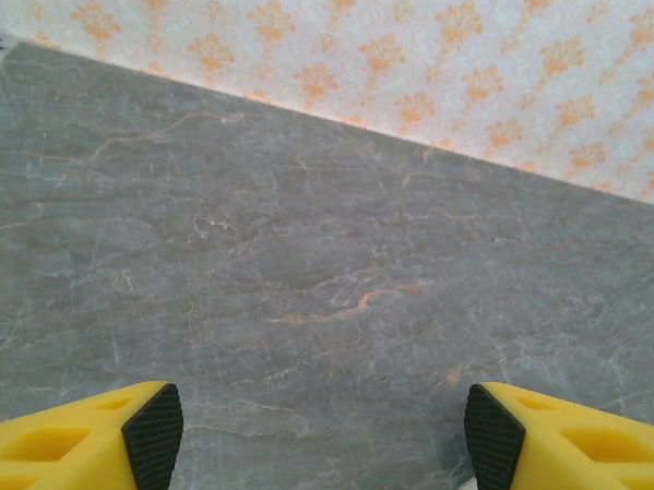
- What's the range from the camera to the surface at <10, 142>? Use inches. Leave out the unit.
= 17.2
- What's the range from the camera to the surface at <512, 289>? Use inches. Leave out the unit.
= 20.1
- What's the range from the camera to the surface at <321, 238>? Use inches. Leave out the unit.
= 18.7
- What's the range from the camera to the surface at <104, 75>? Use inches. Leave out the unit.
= 20.9
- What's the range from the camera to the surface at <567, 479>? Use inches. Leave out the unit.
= 2.3
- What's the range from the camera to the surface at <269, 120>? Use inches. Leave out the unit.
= 22.3
